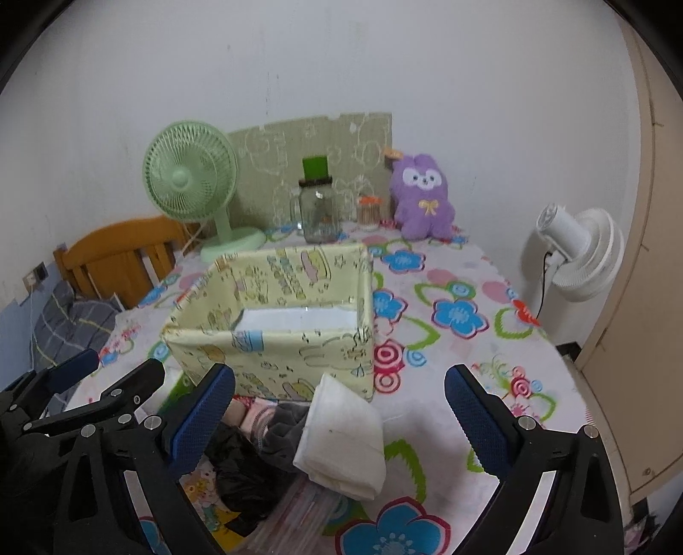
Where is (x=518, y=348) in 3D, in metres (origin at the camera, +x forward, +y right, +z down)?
(0.265, 0.221, 0.069)

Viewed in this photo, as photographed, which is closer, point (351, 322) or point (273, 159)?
point (351, 322)

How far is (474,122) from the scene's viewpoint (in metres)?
0.50

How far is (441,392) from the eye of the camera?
0.781 feet

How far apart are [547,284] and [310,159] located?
69.9 cm

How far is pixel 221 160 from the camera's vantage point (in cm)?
40.3

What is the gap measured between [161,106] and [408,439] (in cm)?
90.3

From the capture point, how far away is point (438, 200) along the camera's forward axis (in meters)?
0.51

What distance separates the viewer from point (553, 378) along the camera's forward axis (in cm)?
21.6

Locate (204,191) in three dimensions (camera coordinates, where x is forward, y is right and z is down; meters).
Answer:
(0.424, -0.255, -0.192)

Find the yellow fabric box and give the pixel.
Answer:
(273,324)

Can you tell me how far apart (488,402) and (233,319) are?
324 mm

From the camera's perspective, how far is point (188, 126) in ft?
1.15

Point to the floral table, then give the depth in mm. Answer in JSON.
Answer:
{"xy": [461, 316], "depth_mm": 328}

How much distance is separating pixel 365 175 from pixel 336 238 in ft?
0.63

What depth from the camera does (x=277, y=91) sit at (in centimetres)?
48.7

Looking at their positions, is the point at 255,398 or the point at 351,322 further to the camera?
the point at 351,322

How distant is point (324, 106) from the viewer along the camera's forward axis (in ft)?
1.68

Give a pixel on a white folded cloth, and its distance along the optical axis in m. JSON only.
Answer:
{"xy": [341, 444], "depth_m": 0.158}

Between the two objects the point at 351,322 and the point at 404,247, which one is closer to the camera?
the point at 351,322
